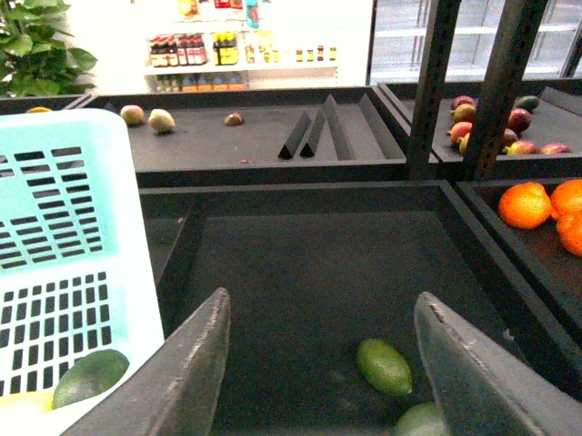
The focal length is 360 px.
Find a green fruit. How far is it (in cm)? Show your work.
Location: (385, 368)
Edge pixels: (370, 383), (399, 354)
Apparent span = sqrt((399 - 370)**2 + (383 - 354)**2) = 41 px
True span ~ 5.5 cm
Distance = focal length * true span / apparent span = 360 * 5.5 / 41 = 48.3 cm
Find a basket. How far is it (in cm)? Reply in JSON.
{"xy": [77, 290], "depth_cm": 41.7}
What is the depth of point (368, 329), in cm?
58.1
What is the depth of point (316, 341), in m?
0.56
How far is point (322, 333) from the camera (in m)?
0.58
